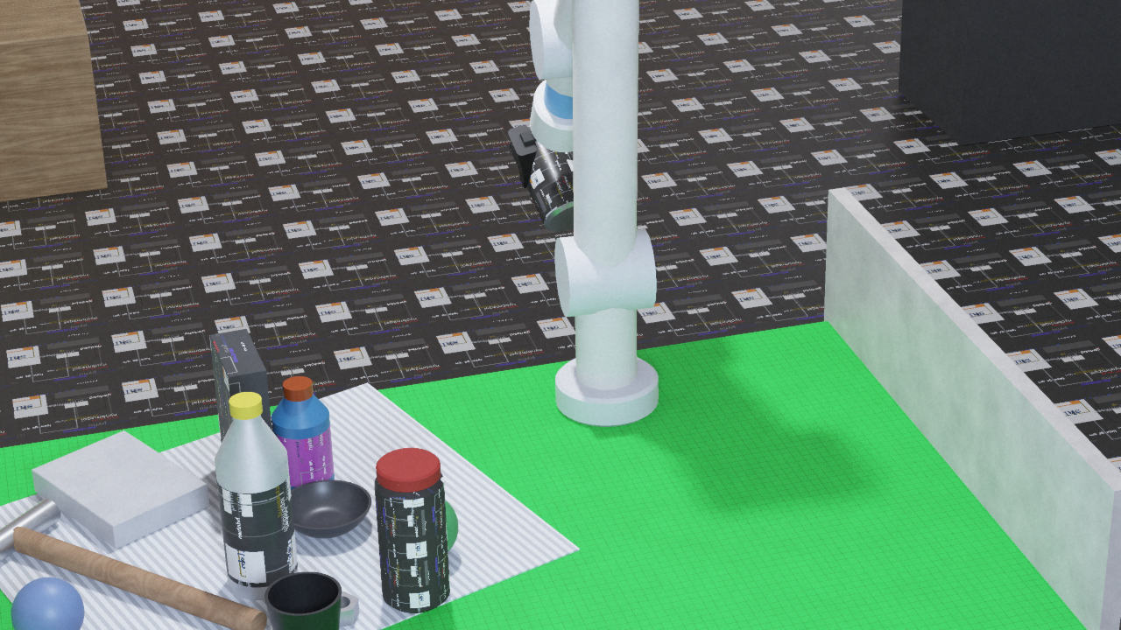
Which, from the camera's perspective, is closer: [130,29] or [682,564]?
[682,564]

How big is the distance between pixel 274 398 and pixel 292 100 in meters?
1.400

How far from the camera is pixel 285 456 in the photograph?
6.908 feet

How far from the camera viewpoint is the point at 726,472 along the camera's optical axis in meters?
2.337

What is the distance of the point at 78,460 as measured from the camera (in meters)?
2.331

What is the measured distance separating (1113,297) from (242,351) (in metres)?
2.344

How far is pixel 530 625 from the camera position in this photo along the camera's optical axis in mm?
2102

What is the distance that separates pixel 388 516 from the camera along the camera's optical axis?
2.070m

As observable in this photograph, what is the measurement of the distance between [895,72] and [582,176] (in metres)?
3.037

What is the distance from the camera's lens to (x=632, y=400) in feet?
7.918

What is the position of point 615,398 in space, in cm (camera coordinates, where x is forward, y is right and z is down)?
(241.0, 5.9, 9.0)

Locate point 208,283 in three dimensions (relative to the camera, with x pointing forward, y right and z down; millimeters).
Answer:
(4321, -678, -60)

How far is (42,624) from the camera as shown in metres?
2.044

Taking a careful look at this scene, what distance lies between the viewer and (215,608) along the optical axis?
209.7 cm

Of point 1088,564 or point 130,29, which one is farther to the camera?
point 130,29

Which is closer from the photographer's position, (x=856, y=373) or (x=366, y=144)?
(x=856, y=373)

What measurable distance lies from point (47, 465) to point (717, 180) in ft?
8.402

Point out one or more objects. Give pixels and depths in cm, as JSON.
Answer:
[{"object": "jar", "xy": [412, 530], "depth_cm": 207.0}, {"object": "bottle", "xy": [304, 432], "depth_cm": 226.9}]
